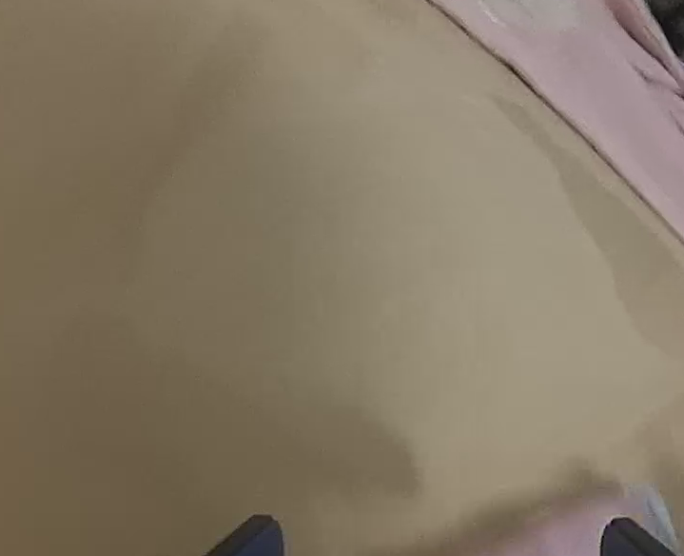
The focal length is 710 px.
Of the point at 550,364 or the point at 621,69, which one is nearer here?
the point at 550,364

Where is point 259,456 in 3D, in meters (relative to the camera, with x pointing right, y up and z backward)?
(-0.024, -0.049, -0.193)

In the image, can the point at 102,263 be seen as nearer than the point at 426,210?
Yes

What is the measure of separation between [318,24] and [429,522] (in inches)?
10.20

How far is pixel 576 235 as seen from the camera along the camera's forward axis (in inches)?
15.84

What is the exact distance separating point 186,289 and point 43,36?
4.54 inches

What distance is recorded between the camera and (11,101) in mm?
209

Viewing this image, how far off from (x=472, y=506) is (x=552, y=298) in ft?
0.492

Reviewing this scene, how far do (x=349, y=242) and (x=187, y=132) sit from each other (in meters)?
0.075

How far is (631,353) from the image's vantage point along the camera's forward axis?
36.7cm

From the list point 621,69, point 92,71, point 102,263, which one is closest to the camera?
point 102,263

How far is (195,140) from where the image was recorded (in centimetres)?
25.2

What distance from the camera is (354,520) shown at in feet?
0.649

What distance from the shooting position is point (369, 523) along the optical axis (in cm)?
20.0

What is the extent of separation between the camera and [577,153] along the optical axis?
47.7 cm

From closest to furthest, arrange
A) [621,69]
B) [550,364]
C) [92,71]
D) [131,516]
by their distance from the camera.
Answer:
[131,516], [92,71], [550,364], [621,69]

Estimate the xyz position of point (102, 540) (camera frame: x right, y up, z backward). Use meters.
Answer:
(-0.059, -0.060, -0.153)

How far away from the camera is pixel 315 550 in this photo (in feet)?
0.606

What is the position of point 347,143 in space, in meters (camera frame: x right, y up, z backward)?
(0.002, 0.060, -0.310)

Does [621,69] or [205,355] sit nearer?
[205,355]

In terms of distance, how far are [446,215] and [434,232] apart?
0.058 feet

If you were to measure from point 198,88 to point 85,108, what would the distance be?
0.055m

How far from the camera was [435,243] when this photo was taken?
0.307 m
